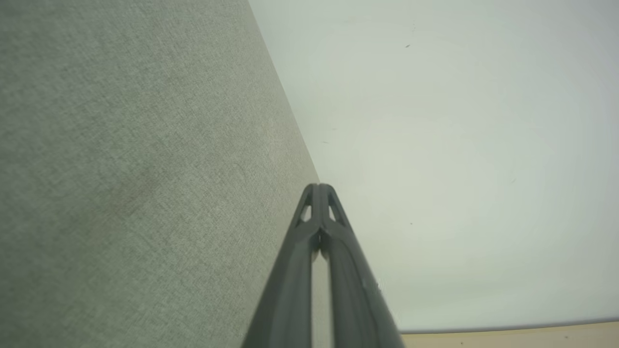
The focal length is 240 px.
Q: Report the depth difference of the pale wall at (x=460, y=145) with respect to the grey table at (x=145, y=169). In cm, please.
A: 48.6 cm.
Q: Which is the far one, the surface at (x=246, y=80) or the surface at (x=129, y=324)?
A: The surface at (x=246, y=80).
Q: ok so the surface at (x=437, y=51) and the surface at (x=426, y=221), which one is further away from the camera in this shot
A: The surface at (x=426, y=221).
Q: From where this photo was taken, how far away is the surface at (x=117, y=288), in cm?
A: 11.6 cm.
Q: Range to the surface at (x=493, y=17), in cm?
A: 45.9 cm.
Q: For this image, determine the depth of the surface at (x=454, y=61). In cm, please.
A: 51.6 cm.
